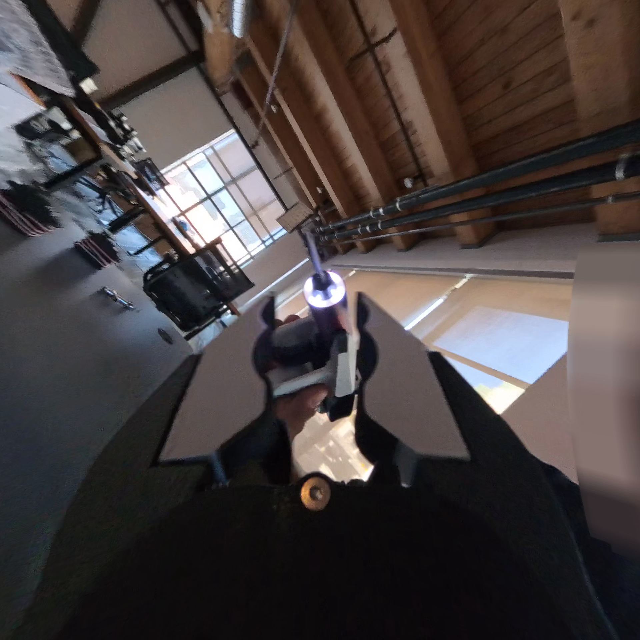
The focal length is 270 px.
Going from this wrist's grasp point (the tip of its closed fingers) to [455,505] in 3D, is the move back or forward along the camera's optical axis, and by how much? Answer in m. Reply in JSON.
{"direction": "back", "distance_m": 0.102}

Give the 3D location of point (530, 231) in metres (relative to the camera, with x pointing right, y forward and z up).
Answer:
(2.029, 2.592, 0.858)

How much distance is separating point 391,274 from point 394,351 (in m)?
3.873

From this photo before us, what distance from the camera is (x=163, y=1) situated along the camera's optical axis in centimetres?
459.3

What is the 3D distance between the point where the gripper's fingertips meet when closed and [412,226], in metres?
3.996

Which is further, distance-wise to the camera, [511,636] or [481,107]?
[481,107]

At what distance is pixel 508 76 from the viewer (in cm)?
203.4

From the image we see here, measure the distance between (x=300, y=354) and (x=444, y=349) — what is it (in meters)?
2.161

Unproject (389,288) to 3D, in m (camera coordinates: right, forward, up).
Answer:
(0.895, 3.456, 0.401)

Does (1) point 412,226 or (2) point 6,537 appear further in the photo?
(1) point 412,226

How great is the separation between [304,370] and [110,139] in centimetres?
288.0

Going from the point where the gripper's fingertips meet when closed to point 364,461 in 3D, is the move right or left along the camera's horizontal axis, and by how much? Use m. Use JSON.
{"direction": "right", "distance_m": 0.314}

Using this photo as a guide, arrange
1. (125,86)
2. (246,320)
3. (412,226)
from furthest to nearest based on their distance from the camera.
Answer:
(125,86)
(412,226)
(246,320)

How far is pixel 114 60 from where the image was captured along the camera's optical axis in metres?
4.626

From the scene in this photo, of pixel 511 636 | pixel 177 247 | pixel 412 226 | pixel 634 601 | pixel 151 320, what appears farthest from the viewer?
pixel 412 226

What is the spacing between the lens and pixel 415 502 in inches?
1.98

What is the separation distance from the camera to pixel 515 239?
8.567 feet

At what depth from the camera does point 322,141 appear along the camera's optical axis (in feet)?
14.388

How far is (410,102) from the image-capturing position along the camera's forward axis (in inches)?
97.77

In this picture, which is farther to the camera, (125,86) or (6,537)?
(125,86)

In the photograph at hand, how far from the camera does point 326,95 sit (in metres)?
3.288

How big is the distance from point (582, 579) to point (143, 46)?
7.418 metres

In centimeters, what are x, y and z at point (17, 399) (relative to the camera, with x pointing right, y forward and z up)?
(-19.5, 17.3, -5.1)

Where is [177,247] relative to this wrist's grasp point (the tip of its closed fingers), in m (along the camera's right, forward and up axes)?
(-1.086, 1.888, 0.539)

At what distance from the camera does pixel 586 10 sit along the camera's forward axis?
138.3cm

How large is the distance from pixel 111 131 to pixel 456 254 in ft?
11.062

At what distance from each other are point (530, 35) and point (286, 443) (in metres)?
2.940
